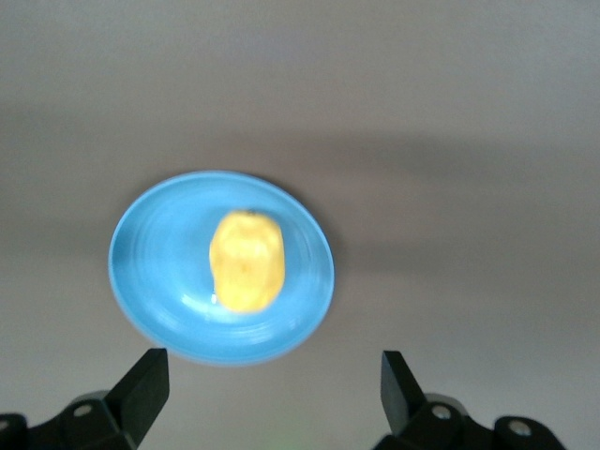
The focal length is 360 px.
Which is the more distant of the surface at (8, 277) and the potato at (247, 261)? The surface at (8, 277).
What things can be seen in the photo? Blue dish, yellow rounded object, two black gripper fingers
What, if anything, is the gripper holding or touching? Nothing
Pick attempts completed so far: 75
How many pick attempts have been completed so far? 75 pick attempts have been completed so far.
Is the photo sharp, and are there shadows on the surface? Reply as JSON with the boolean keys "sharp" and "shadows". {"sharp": false, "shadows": true}
